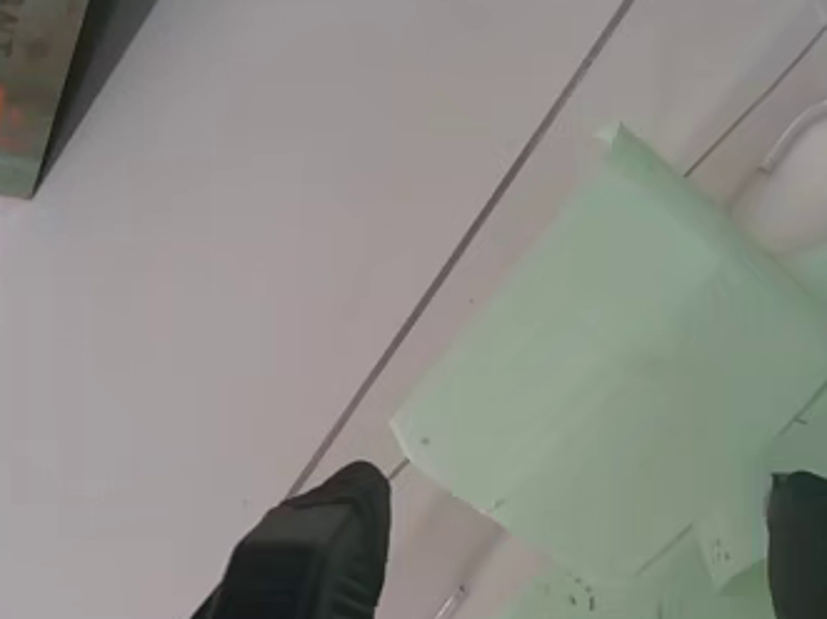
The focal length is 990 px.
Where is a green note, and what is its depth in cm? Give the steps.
Location: (645, 348)
Endpoints: (505, 526), (740, 232)
Apparent span = √((740 - 505)² + (526 - 232)²) = 376 px
Real span ≈ 6.1 cm
Distance = focal length · real span / apparent span = 990 · 6.1 / 376 = 16.1 cm
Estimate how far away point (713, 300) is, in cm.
15.2
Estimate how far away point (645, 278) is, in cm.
15.2
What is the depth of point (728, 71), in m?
0.203
